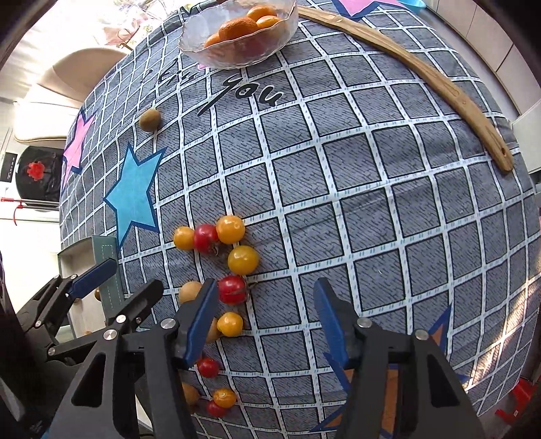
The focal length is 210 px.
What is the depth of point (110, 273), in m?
0.154
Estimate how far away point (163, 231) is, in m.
0.179
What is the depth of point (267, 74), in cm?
14.9
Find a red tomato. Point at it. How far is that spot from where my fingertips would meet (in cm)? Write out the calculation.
Where the fingertips would meet: pixel (267, 287), depth ≈ 12.9 cm
Red tomato: pixel (232, 289), depth ≈ 13.7 cm
Forward = object depth − fingertip depth = 13.7 − 12.9 = 0.8 cm
Right of the fingertips ≈ -2.4 cm
Down from the fingertips ≈ 0.4 cm
Total distance = √(forward² + right² + down²) = √(0.8² + (-2.4)² + 0.4²) = 2.6 cm
